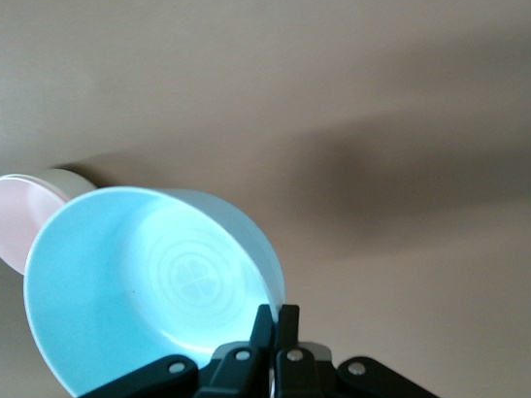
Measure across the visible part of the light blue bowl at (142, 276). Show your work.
Actual size ≈ 10.9 cm
Edge pixels: (26, 307), (272, 248)
Size in pixels = √((272 − 26)² + (307 − 248)²) = 253 px
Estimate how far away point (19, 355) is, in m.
0.52
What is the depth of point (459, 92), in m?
0.28
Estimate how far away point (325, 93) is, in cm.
29.4
